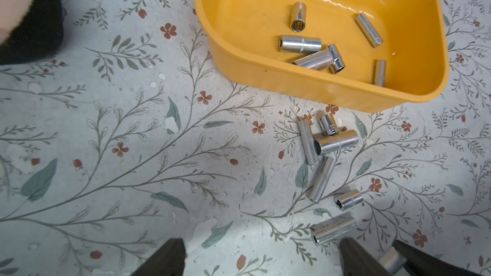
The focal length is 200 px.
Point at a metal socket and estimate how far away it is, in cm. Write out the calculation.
Pixel: (363, 22)
Opposite edges: (358, 15), (379, 45)
Size in the image = √((379 - 358)² + (45 - 15)²) = 37 px
Actual size ≈ 4.6 cm
Distance = focal length × actual size / size in the image = 200 × 4.6 / 37 = 24.9 cm
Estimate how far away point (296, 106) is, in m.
0.220
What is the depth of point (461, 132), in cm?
26.3
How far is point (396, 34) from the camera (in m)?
0.260
